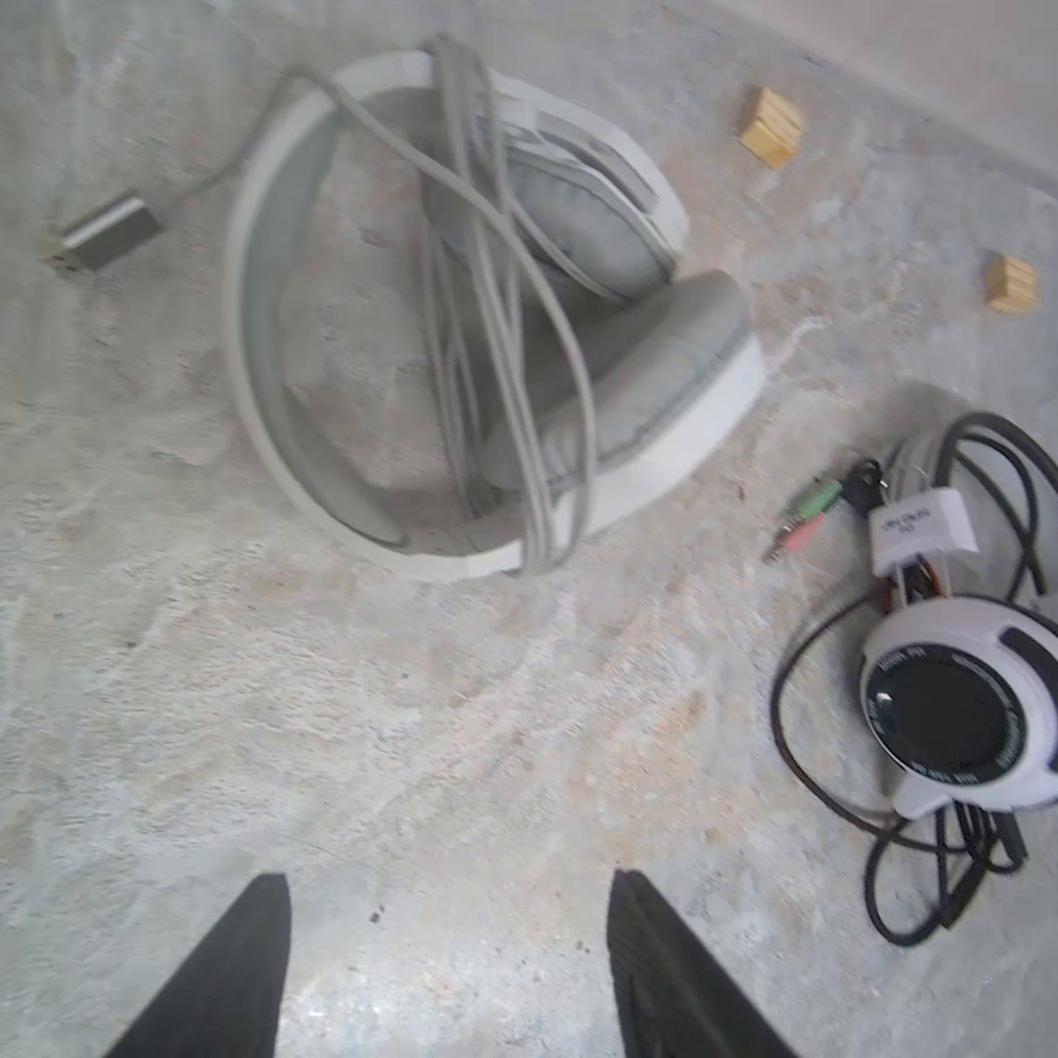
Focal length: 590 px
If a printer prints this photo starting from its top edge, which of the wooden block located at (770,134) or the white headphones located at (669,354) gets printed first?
The wooden block.
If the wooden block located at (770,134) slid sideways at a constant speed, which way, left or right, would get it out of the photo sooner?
Right.
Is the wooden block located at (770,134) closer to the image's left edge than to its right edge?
No.
